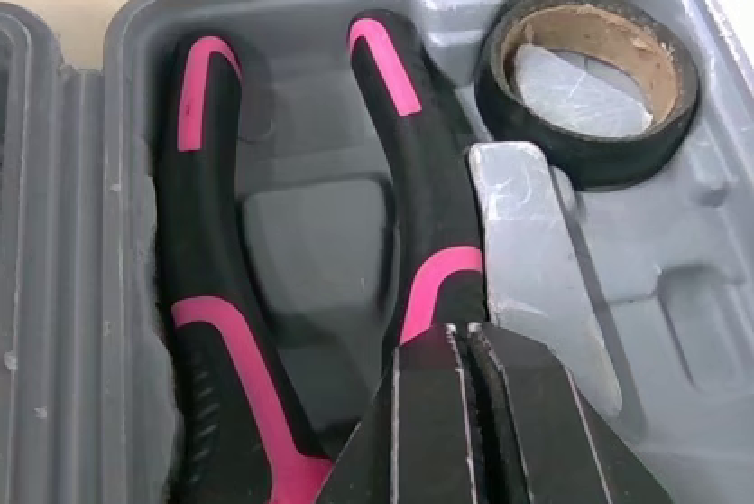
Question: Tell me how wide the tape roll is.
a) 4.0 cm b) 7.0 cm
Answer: a)

